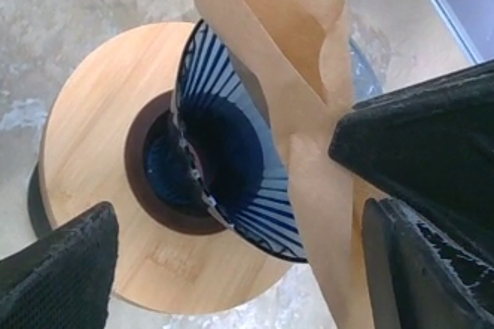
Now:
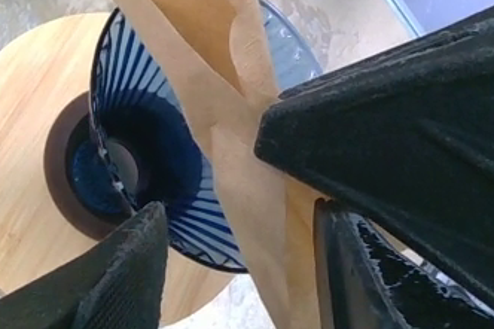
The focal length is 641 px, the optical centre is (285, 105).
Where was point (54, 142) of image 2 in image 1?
[134, 135]
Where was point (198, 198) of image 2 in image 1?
[261, 194]
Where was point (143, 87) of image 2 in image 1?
[216, 91]
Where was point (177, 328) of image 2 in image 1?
[224, 320]
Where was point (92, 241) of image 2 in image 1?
[162, 227]
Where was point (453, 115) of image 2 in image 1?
[493, 124]
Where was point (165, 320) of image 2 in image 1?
[221, 305]
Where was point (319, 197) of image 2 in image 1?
[371, 197]
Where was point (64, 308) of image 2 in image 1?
on the gripper
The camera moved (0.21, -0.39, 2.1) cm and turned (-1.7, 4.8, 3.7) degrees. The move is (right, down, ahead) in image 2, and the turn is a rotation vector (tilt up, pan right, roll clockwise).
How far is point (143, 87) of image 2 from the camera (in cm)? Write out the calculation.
Same point in image 1: (216, 91)
Lens distortion: small
With the camera's turn undone = (216, 91) rotated by (1.7, -4.8, -3.7) degrees = (160, 78)
Disparity in x = 160 - 143 = 17 px
Pixels from centre = 160 - 285 = -125 px
Depth = (focal length * move right - pixels from centre * move ahead) / disparity = (641 * 0.21 - (-125) * 2.1) / 17 = (134.61 - (-262.5)) / 17 = 397.11 / 17 = 23.4 cm
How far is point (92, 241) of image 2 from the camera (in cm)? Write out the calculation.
Same point in image 1: (162, 227)
Lens distortion: small
With the camera's turn undone = (162, 227) rotated by (1.7, -4.8, -3.7) degrees = (114, 219)
Disparity in x = 114 - 92 = 22 px
Pixels from centre = 114 - 285 = -171 px
Depth = (focal length * move right - pixels from centre * move ahead) / disparity = (641 * 0.21 - (-171) * 2.1) / 22 = (134.61 - (-359.1)) / 22 = 493.71 / 22 = 22.4 cm
